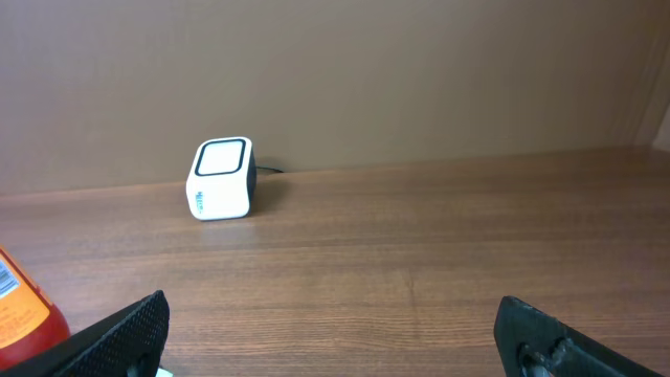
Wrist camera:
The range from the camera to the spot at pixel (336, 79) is 22.1 inches.
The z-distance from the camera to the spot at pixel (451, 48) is 21.1 inches.
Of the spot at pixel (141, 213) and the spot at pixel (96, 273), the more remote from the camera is the spot at pixel (141, 213).
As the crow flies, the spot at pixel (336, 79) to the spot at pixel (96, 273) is 17.3 inches.
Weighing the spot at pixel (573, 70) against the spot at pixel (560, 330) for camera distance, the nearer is the spot at pixel (560, 330).
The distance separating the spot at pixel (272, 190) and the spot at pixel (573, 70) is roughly 20.9 inches.
